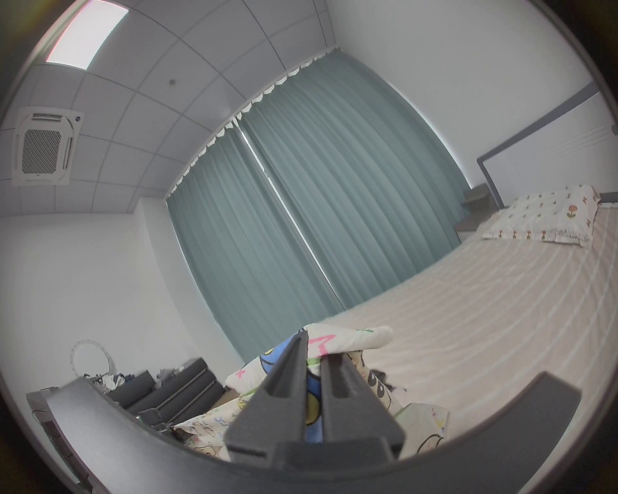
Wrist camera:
Question: Quick one: the spot at pixel column 443, row 287 nearer the lens than the spot at pixel column 359, row 323? (yes/no)
Answer: Yes.

Question: Depth-wise, which is further back, the spot at pixel column 352, row 114 or the spot at pixel column 211, row 241? Tell me briefly.
Answer: the spot at pixel column 211, row 241

Question: Q: distance between the spot at pixel column 443, row 287 and the spot at pixel column 352, row 114, in metres? Tell me briefly.
Answer: That's roughly 1.66 m.

Question: Distance of the spot at pixel column 359, row 323 relative to the spot at pixel column 258, row 213, in metres? Tell me briefly.
Answer: The distance is about 1.40 m.

Question: Report the depth value at the spot at pixel column 294, row 216. (in metres) Tell me briefly.
Answer: The camera is 1.59 m from the spot at pixel column 294, row 216.

